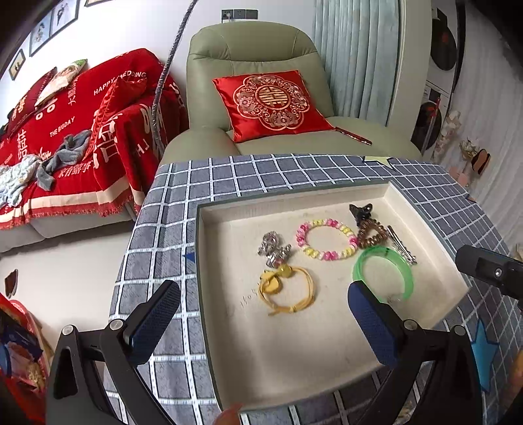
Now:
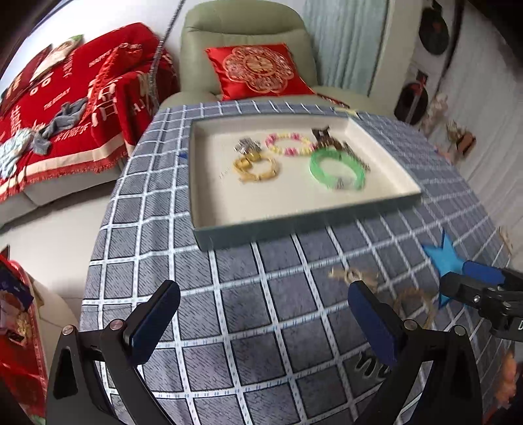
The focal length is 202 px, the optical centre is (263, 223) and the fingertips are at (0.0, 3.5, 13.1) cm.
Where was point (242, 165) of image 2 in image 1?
[270, 290]
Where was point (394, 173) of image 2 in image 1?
[442, 264]
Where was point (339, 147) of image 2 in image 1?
[382, 234]
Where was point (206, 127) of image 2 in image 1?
[217, 211]
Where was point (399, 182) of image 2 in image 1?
[448, 280]
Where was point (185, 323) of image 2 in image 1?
out of view
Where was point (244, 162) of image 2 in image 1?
[272, 284]
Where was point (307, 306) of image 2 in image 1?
out of view
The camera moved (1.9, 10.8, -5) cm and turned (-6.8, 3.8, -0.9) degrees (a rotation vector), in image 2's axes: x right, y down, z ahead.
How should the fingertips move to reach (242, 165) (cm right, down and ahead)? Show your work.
Match in image 1: (270, 290)
Lens distortion: small
With the camera's turn undone = (270, 290) rotated by (6.8, -3.8, 0.9) degrees = (256, 264)
Parallax in y = 264 - 165 = 99 px
Pixels from centre = 264 - 223 = 41 px
Depth = (focal length * move down - pixels from centre * move ahead) / parallax = (202 * 10.8 - 41 * (-5)) / 99 = (2181.6 - (-205)) / 99 = 2386.6 / 99 = 24.1 cm
Right of the camera ≈ -2.6 cm
Down from the camera ≈ -7.1 cm
Offset = (right, down, depth) - fingertips = (-2.6, -7.1, 24.1) - (0.0, 3.5, 13.1) = (-2.6, -10.6, 11.0) cm
Would the fingertips close on that exact spot? no
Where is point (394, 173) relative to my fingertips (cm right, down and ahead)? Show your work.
Match in image 1: (442, 264)
Lens distortion: too large to triangulate
Depth ≈ 26.0 cm
Right of the camera ≈ 20.3 cm
Down from the camera ≈ -7.9 cm
Offset = (right, down, depth) - fingertips = (20.3, -7.9, 26.0) - (0.0, 3.5, 13.1) = (20.3, -11.4, 12.9) cm
Would the fingertips close on that exact spot? no
